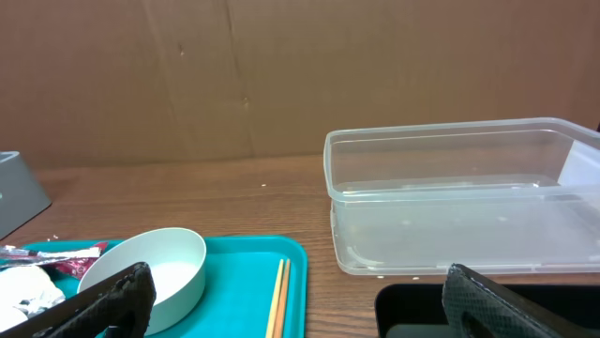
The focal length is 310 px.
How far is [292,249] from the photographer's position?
36.4 centimetres

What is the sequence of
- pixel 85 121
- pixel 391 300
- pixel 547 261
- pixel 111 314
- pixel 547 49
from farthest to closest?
pixel 85 121 → pixel 547 49 → pixel 547 261 → pixel 391 300 → pixel 111 314

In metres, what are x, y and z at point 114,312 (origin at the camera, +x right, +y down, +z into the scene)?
(-0.046, 0.036, 0.076)

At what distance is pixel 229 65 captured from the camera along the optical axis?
569mm

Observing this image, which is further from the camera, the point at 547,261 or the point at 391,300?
the point at 547,261

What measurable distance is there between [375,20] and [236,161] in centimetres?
37.9

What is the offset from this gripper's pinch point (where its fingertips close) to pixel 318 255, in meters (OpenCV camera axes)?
(0.026, 0.072, 0.275)

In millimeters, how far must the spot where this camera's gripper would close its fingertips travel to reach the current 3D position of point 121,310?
48

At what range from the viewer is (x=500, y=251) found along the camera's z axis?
0.341 metres

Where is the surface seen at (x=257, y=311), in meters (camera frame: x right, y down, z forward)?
(-0.040, 0.143, 0.303)

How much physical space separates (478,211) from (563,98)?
1.237ft

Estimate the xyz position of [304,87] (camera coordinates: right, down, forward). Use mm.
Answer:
(13, -152, 579)

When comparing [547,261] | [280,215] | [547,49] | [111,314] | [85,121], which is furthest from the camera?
[85,121]

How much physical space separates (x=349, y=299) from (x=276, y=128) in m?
0.393

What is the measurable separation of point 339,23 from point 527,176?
0.386 meters

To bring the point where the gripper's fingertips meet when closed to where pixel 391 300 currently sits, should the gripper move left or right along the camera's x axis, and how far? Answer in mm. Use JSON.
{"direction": "right", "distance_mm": 82}

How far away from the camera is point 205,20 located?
535mm

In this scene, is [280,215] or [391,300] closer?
[391,300]

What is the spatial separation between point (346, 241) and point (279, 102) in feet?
1.094

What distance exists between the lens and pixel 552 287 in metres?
0.239

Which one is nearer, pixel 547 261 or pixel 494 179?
pixel 547 261

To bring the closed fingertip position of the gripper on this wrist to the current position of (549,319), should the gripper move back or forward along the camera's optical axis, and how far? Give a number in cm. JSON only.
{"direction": "back", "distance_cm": 3.4}

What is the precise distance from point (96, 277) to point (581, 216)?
0.549 metres

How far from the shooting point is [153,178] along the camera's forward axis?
61.1cm

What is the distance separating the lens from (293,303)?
30.4cm

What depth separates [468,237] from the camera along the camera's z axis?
36.3 cm

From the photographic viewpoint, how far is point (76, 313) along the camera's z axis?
6.4 cm
